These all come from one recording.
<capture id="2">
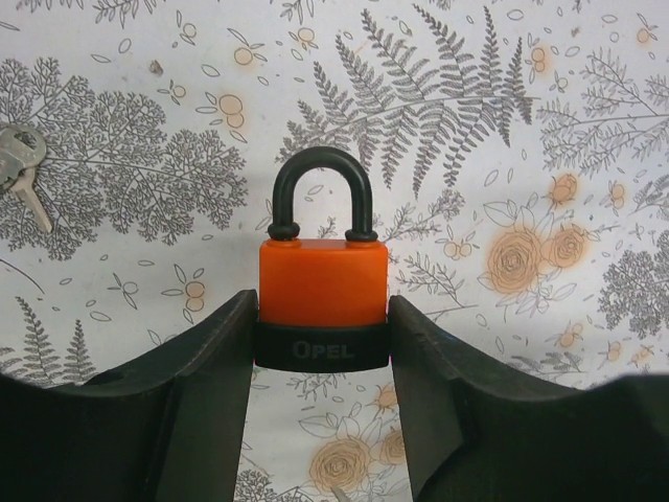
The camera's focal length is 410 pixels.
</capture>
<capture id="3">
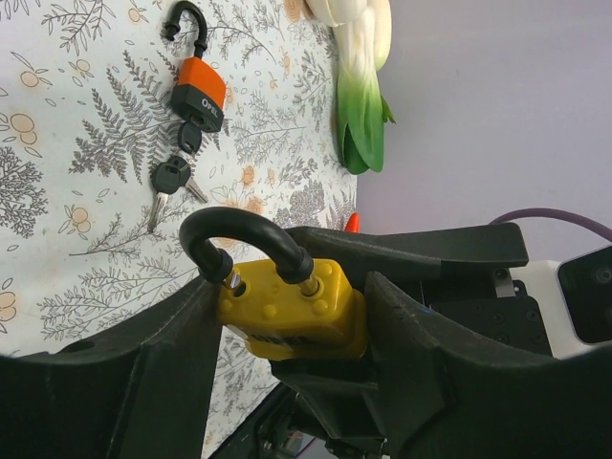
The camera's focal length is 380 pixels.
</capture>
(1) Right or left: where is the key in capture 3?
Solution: left
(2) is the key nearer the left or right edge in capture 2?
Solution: left
